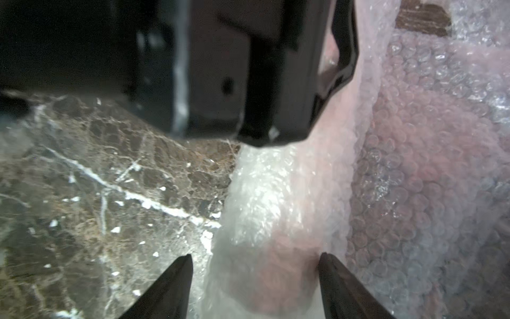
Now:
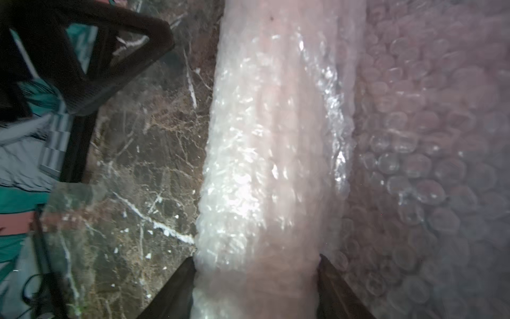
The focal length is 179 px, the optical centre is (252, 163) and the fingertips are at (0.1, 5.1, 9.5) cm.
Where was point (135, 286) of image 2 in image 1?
[91, 265]
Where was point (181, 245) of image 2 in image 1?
[168, 218]
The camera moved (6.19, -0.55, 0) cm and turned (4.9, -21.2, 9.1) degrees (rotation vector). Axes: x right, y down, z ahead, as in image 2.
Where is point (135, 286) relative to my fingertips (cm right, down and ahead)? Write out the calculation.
Match in image 1: (91, 265)
Lens distortion: small
With the camera's turn undone = (91, 265) rotated by (-4.9, 21.2, -9.1) degrees = (194, 279)
Parallax in x = 194 - 135 = 59 px
Pixels from centre = 194 - 252 = -58 px
Depth = (focal length × move right - pixels from centre × move ahead) / parallax = (179 × 6.19 - (-58) × 0) / 59 = (1108.01 - 0) / 59 = 1108.01 / 59 = 18.8 cm
Right of the camera ≈ -12.3 cm
Down from the camera ≈ 12.1 cm
Offset = (right, down, depth) - fingertips = (-12.3, 12.1, 18.8) - (0.1, 5.1, 9.5) = (-12.4, 7.0, 9.3) cm
Between the fingers? no
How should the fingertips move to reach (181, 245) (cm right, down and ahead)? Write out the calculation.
Match in image 1: (168, 218)
Lens distortion: small
With the camera's turn undone = (168, 218) rotated by (-4.9, 21.2, -9.1) degrees = (248, 237)
Parallax in x = 248 - 181 = 67 px
Pixels from centre = 248 - 252 = -4 px
Depth = (focal length × move right - pixels from centre × move ahead) / parallax = (179 × 6.19 - (-4) × 0) / 67 = (1108.01 - 0) / 67 = 1108.01 / 67 = 16.5 cm
Right of the camera ≈ -6.6 cm
Down from the camera ≈ 7.1 cm
Offset = (right, down, depth) - fingertips = (-6.6, 7.1, 16.5) - (0.1, 5.1, 9.5) = (-6.7, 2.0, 7.0) cm
Between the fingers? no
